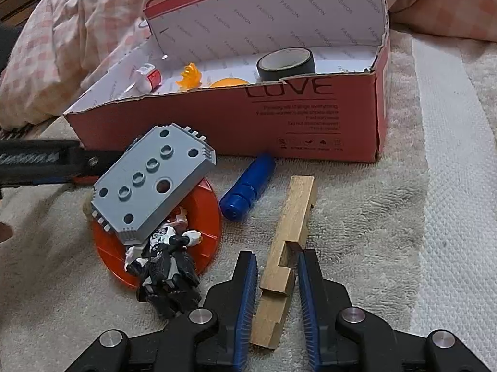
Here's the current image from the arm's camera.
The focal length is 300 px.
### Right or left: which way would the grey studded plate seen at column 153, row 183 need to move to be horizontally centred in the frame?
right

### Given that the blue cylinder won't move, must the grey studded plate seen at column 153, row 183 go left or right to reach it?
right

### Is the blue cylinder narrow enough to fit between fingers that open to 3 cm? Write 1 for yes and 0 for no.
1

### Does the grey studded plate seen at column 153, row 183 appear to the left or to the right of the notched wooden block seen at column 280, row 274 in the frame?
left

